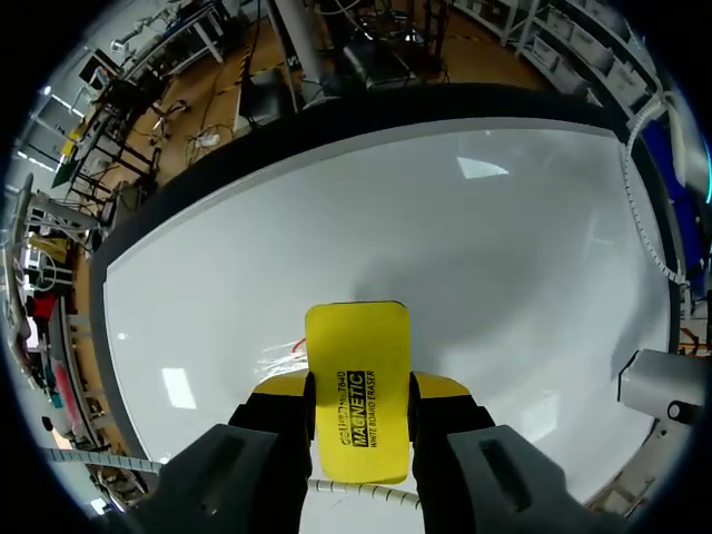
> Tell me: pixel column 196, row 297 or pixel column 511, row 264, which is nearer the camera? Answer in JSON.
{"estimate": "pixel column 511, row 264"}
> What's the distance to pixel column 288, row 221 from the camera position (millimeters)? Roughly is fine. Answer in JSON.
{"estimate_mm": 173}
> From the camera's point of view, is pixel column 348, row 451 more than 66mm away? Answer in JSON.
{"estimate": true}
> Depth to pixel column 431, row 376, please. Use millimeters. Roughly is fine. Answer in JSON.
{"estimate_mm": 93}
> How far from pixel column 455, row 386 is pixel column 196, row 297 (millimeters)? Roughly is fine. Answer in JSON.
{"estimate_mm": 211}
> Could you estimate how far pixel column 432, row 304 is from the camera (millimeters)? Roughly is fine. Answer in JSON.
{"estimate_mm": 154}
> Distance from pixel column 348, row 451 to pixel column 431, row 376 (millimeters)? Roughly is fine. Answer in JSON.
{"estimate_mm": 54}
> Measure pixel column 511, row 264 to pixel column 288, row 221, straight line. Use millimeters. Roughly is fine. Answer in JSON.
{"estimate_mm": 173}
